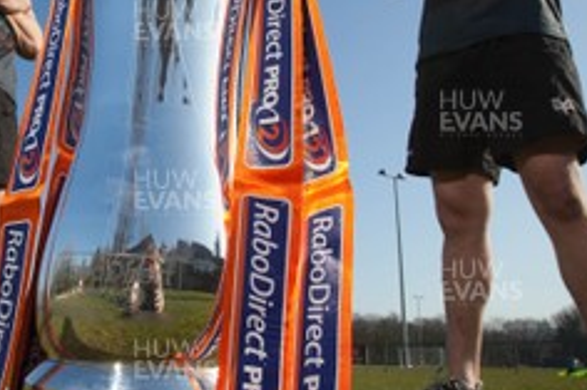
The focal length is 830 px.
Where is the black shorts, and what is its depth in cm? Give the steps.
Pixel: (496, 105)
Edge pixels: (411, 132), (580, 80)
Span in pixels = sqrt((580 - 411)^2 + (132 - 80)^2) = 177 px
Actual span: about 50.6 cm
Distance from the camera = focal length * actual span / span in pixels = 830 * 50.6 / 177 = 237.3 cm
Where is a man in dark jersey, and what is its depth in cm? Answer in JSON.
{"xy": [503, 105], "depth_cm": 234.4}
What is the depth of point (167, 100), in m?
1.233
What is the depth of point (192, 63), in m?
1.252
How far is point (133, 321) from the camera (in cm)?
116.2
